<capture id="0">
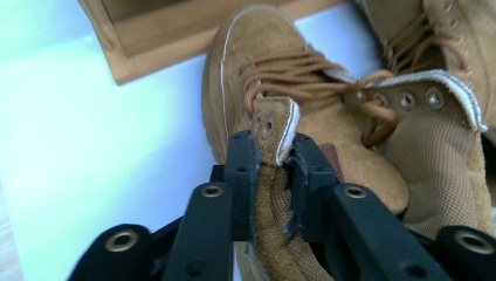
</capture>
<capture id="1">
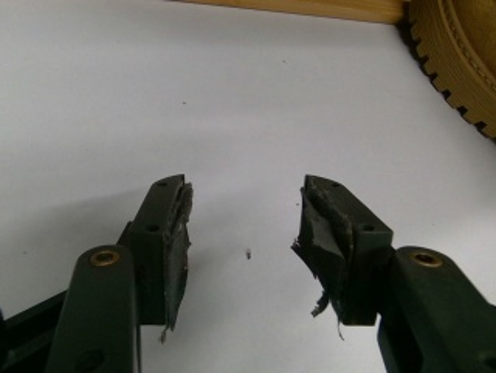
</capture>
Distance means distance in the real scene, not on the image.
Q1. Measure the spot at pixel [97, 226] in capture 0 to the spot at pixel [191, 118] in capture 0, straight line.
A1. 12 cm.

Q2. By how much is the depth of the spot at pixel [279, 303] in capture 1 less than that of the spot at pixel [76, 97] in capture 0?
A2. 10 cm.

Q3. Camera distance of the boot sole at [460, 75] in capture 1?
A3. 30 cm.

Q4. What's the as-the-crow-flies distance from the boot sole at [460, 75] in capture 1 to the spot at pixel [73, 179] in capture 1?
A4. 31 cm.

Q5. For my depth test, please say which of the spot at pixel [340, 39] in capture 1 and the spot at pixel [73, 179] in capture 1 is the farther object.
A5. The spot at pixel [340, 39] in capture 1.

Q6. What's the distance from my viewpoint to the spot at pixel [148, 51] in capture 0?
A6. 27 cm.

